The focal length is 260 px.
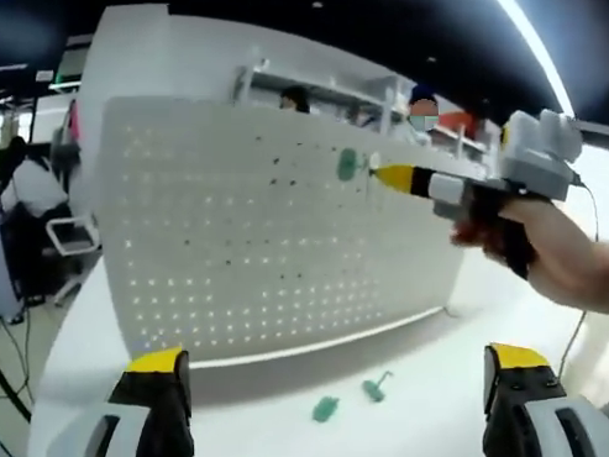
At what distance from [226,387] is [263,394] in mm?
55

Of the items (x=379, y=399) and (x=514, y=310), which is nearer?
(x=379, y=399)

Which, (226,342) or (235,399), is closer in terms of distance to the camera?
(235,399)

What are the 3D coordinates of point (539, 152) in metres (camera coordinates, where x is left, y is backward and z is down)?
(-0.177, -0.134, -0.059)

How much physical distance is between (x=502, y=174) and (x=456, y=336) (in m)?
0.45

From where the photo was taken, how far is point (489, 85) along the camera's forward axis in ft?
8.77

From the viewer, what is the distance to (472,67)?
2.41m

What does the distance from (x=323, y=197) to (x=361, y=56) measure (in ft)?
11.03

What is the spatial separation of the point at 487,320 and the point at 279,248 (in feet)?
1.88

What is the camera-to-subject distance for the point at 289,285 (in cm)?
37.3

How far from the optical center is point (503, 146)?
0.538 feet

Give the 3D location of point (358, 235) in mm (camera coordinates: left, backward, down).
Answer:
(-84, -400, 11)

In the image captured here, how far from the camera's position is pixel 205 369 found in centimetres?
34.6

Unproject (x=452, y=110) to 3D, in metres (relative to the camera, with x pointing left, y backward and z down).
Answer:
(-2.416, -3.554, -1.991)

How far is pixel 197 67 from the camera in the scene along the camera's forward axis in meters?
2.18

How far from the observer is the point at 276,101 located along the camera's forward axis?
2.55 meters

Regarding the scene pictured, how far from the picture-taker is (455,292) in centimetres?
69.5

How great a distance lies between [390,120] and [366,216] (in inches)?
107.19

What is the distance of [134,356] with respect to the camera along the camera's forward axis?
29.7 cm

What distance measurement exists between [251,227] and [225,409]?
0.25 meters

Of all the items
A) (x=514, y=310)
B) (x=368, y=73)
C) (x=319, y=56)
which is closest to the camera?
(x=514, y=310)

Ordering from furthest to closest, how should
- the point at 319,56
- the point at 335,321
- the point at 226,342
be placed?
the point at 319,56 → the point at 335,321 → the point at 226,342

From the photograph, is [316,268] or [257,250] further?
[316,268]
